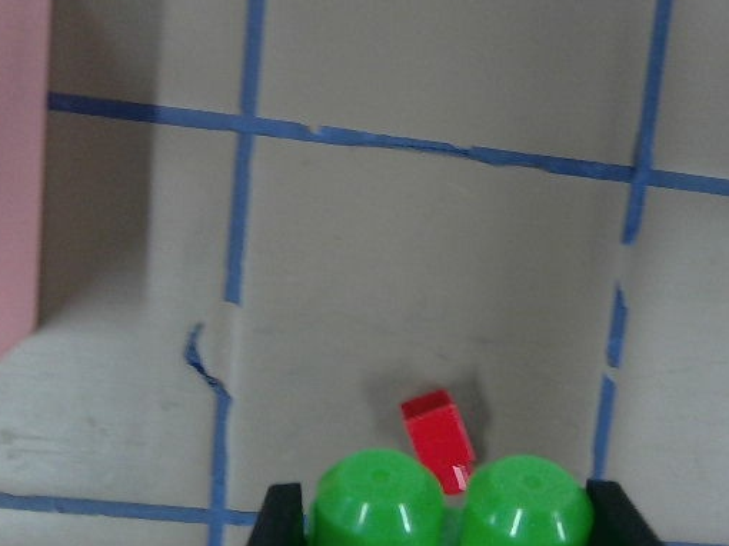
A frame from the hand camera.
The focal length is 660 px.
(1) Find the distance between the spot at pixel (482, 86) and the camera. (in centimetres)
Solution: It's roughly 38.6 cm from the lens.
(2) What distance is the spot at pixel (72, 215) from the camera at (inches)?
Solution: 15.2 in from the camera.
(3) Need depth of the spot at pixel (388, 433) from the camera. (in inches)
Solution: Depth: 16.2 in.
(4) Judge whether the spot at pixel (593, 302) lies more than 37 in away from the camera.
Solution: no
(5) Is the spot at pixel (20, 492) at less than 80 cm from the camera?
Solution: yes
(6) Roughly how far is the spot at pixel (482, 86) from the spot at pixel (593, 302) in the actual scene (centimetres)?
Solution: About 14.9 cm.
